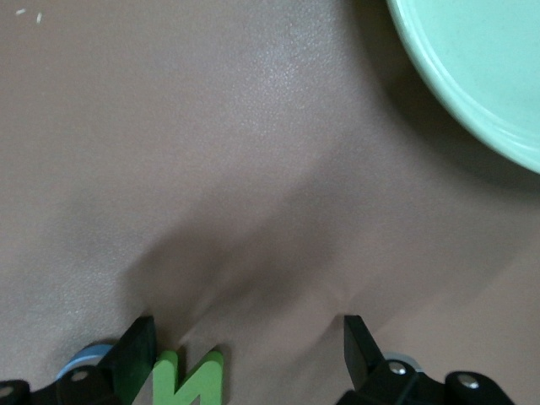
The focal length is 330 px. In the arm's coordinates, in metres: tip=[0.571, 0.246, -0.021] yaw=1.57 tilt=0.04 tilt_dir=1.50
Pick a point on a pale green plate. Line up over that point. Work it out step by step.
Pale green plate: pixel (473, 50)
Where the gripper would land: (250, 322)
Offset right in the image ~ 0.096 m
Offset up in the image ~ 0.124 m
Image right, in the arm's axes = (cos(yaw), sin(yaw)) = (cos(1.57), sin(1.57)) = (0.001, 1.000)
Image up, in the arm's axes = (-sin(yaw), cos(yaw)) = (-1.000, 0.001)
Move = offset right * image right + offset up * image up = 0.096 * (0.001, 1.000) + 0.124 * (-1.000, 0.001) = (-0.124, 0.096) m
New position = tip + move = (0.571, 0.246) + (-0.124, 0.096) = (0.447, 0.342) m
Distance to move = sqrt((-0.124)**2 + 0.096**2) = 0.157 m
Lined up to begin with (within 0.02 m)? 0.157 >= 0.02, so no
